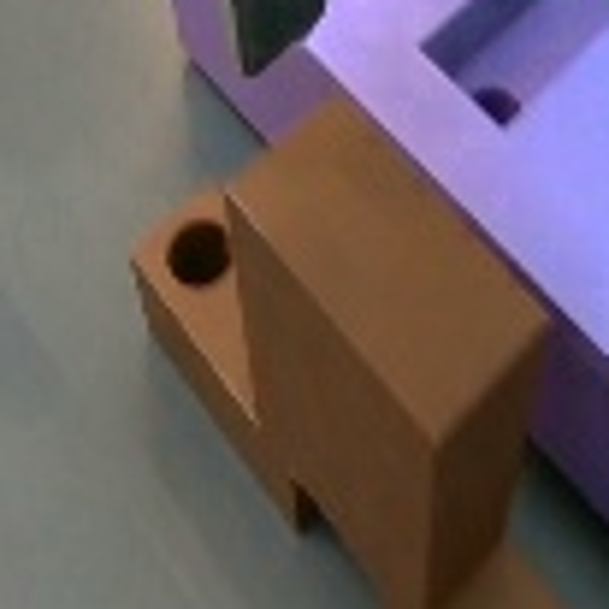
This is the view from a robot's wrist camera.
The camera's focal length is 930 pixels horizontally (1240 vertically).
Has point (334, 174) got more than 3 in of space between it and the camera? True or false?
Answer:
true
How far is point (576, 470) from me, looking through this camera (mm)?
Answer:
248 mm
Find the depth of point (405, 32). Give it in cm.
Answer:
26.8 cm
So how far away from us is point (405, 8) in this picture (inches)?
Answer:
10.7 in
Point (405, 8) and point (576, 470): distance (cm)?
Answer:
11.2 cm
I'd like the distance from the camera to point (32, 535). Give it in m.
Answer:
0.264 m
